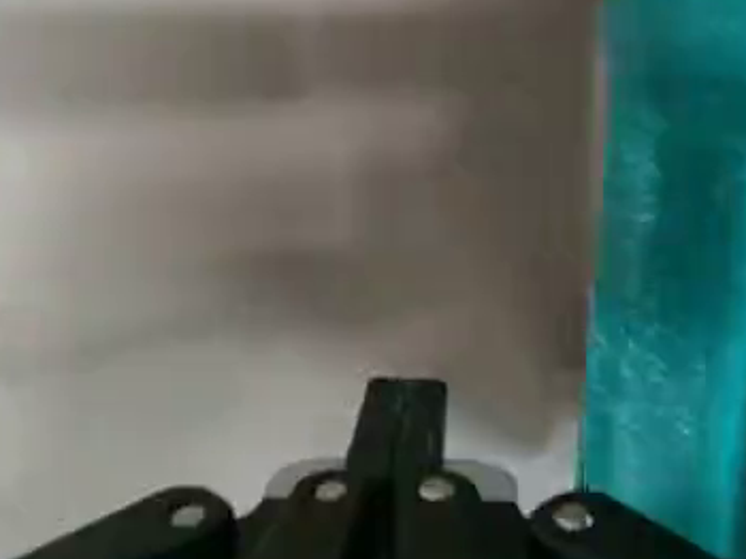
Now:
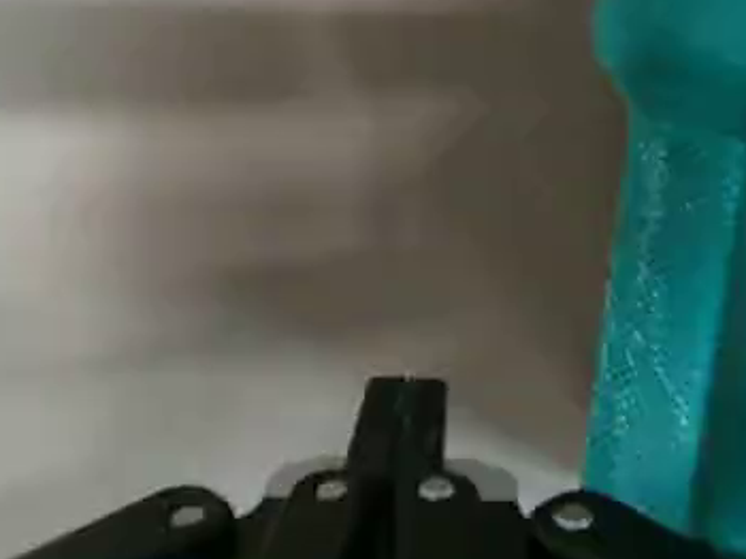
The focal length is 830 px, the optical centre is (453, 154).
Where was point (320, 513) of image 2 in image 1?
on the gripper
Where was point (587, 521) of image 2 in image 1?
on the gripper
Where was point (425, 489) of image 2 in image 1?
on the gripper
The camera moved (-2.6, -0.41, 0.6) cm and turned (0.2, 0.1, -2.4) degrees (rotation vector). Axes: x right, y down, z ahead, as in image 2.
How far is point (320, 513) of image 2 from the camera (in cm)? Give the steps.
Match in image 1: it moves with the camera, so can't triangulate
Depth ≈ 10.4 cm
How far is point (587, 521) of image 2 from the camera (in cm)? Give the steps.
Match in image 1: it moves with the camera, so can't triangulate
Depth ≈ 10.1 cm
